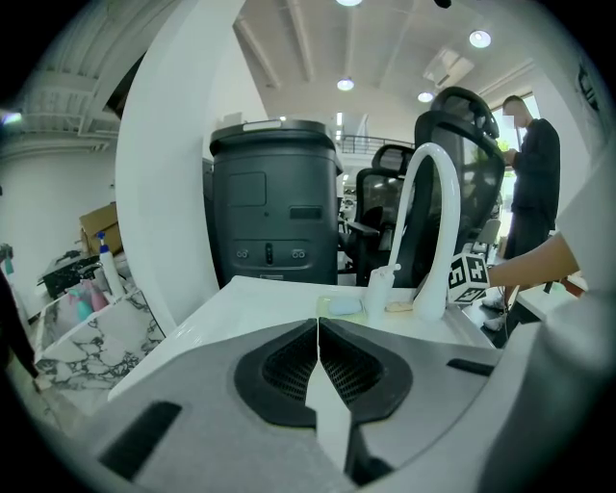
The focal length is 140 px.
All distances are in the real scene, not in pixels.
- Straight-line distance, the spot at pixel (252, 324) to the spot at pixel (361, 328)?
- 31.6 cm.
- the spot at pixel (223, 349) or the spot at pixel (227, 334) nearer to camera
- The spot at pixel (223, 349).
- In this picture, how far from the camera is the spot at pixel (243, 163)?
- 46.7 cm.
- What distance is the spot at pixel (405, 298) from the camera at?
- 37.0 cm.
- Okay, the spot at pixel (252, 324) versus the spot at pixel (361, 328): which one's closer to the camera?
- The spot at pixel (361, 328).
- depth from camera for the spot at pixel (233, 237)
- 55.0 cm.
